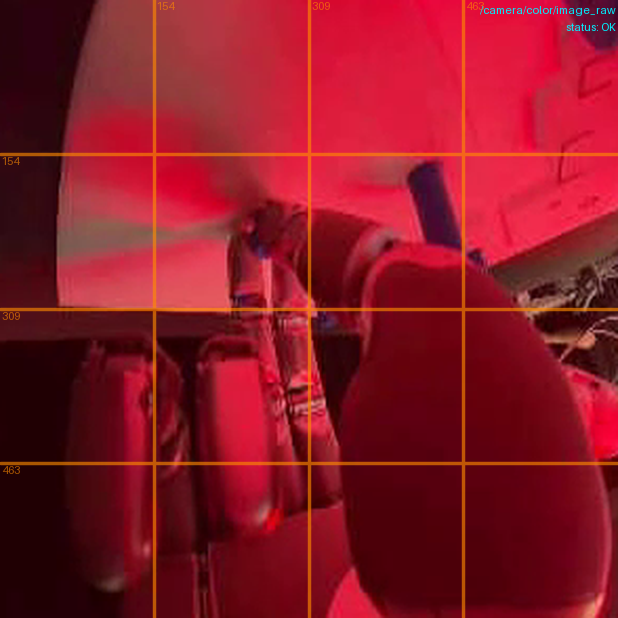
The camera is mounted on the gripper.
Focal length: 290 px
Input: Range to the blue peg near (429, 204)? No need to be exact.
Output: 11 cm.
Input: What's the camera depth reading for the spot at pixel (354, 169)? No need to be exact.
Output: 13 cm.
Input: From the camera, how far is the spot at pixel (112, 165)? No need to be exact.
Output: 9 cm.
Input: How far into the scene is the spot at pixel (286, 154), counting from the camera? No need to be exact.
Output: 11 cm.
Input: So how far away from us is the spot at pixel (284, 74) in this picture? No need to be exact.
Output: 8 cm.
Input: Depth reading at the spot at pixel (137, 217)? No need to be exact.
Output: 12 cm.
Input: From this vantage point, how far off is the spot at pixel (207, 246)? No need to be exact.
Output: 16 cm.
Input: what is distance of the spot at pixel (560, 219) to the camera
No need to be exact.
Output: 20 cm.
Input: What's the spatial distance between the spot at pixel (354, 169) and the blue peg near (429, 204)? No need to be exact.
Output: 4 cm.
